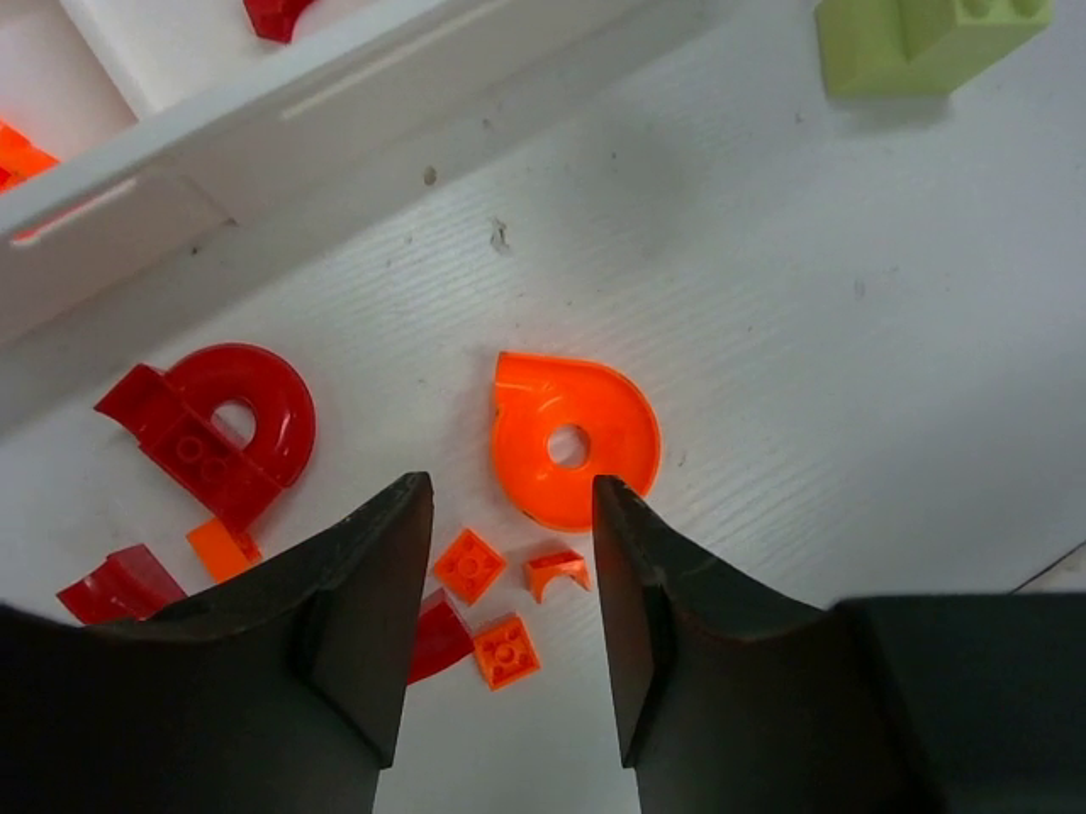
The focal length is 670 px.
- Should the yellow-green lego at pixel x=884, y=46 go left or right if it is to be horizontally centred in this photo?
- Left
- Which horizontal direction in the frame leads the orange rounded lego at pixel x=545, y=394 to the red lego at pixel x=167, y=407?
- Left
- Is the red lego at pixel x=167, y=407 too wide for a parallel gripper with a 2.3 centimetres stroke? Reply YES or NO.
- YES
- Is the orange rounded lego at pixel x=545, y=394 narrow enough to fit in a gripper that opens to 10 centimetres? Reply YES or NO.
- YES
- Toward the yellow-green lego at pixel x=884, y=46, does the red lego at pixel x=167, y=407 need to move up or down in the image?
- Up
